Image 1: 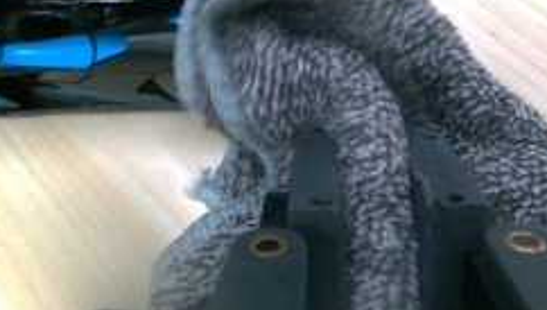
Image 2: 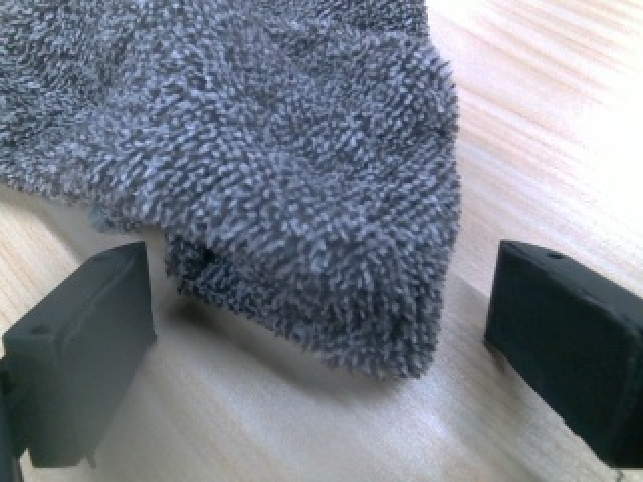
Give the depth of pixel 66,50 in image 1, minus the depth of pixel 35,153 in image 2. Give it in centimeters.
2.0cm

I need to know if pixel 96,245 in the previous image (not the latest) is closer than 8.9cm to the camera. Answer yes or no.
no

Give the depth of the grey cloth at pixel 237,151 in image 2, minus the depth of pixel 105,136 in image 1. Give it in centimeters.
-6.9cm

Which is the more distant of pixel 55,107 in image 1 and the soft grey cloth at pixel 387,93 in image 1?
pixel 55,107 in image 1

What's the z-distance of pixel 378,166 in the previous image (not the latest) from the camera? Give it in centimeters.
~7.5cm

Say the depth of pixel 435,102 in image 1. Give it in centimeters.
~8.9cm

